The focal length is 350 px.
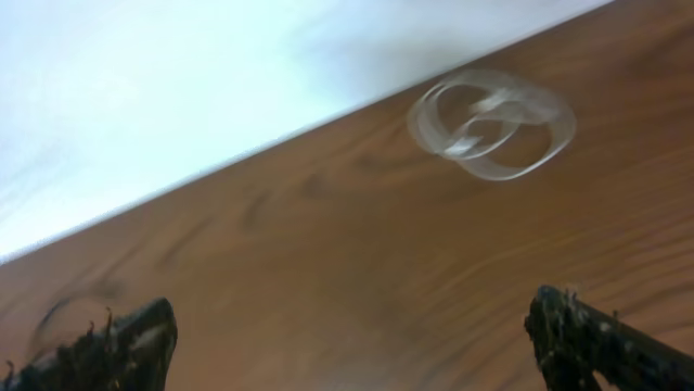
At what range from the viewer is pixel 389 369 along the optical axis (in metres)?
0.36

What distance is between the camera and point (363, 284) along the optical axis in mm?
390

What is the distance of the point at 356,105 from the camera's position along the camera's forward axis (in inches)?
17.86

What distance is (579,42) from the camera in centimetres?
40.6

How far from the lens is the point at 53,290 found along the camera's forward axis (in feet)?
1.66

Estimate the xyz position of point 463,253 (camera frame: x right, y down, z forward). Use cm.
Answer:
(12.6, 6.3, 37.1)

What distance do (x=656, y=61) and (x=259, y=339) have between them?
534 mm

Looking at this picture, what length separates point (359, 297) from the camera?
38.7 cm

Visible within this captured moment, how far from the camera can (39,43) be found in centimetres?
27.2

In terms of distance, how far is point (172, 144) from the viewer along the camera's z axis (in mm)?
421

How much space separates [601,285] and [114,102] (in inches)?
19.60

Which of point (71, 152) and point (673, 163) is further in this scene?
point (71, 152)

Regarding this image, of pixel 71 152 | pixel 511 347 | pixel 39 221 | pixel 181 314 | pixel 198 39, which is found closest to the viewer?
pixel 198 39

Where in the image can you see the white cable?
(493, 123)

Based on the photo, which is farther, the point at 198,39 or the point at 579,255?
the point at 579,255

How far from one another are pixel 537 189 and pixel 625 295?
12.3cm

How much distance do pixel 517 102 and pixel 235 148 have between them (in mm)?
350

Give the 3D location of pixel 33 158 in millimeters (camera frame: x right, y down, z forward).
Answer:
(-334, -38, 374)
